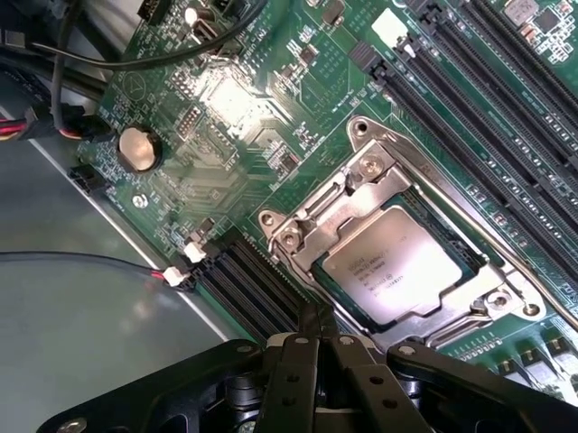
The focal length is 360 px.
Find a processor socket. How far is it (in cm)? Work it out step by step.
Pixel: (392, 268)
Edges: (356, 231), (433, 309)
Span in the image = √((433 - 356)² + (309 - 231)²) = 110 px
Actual span ≈ 4.4 cm
Distance from the camera = focal length · actual span / span in the image = 360 · 4.4 / 110 = 14.4 cm
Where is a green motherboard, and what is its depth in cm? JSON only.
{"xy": [249, 122], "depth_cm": 14.9}
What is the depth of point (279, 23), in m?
0.131
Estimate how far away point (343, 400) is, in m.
0.093
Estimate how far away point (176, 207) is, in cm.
17.8
